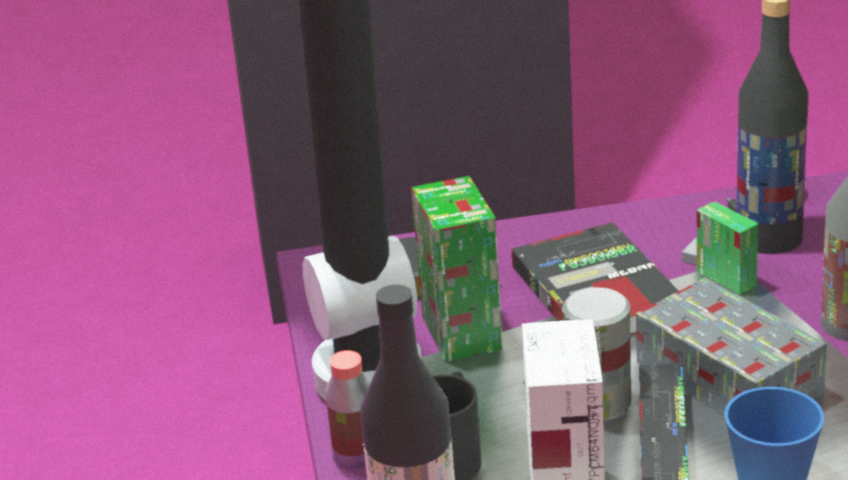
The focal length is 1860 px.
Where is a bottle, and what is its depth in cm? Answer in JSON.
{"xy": [773, 137], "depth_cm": 204.0}
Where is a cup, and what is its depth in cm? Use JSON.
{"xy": [773, 425], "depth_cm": 178.1}
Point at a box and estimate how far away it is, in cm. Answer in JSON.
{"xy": [563, 401], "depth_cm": 164.5}
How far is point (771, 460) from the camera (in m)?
1.71
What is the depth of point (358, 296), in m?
1.85
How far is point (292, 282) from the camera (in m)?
2.14
